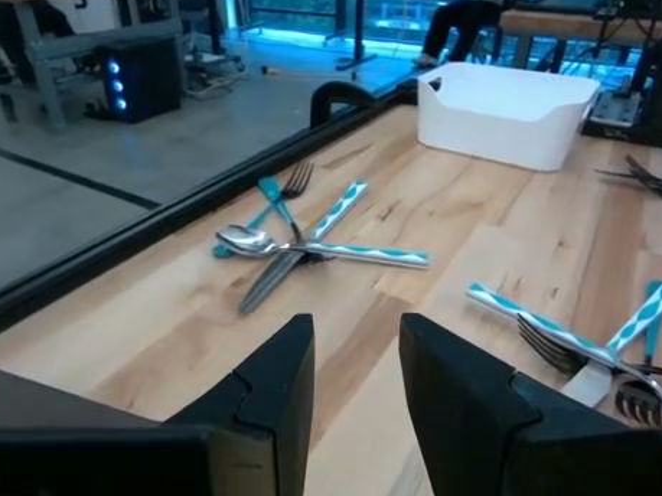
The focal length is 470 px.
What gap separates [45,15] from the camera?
2.982 metres

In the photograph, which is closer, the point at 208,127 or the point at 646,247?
the point at 646,247

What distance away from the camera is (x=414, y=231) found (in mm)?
435

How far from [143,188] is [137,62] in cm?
132.9

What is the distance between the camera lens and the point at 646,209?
1.562 ft

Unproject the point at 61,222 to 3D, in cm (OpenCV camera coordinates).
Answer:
(-127.4, -11.9, 214.9)

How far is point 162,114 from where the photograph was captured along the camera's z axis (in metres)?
3.551

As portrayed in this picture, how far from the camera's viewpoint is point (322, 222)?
0.429m

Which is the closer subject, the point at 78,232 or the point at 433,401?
the point at 433,401

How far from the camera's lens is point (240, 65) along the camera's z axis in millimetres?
4316

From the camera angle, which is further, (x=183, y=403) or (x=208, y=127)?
(x=208, y=127)

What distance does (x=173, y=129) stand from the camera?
3.252m

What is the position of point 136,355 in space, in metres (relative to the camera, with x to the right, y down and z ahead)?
(-0.127, 0.070, 0.297)

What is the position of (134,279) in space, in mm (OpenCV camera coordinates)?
(-156, 25, 365)

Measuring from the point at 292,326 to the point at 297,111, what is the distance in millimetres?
3671

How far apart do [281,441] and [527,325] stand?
0.283m

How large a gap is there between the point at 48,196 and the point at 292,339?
2.738m

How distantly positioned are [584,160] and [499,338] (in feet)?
1.219

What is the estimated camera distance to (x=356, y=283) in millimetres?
366

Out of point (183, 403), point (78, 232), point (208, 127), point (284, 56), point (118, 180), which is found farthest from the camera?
point (284, 56)

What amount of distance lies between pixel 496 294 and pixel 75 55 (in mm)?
3584

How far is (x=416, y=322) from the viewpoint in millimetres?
101

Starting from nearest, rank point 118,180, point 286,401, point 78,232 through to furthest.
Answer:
point 286,401
point 78,232
point 118,180
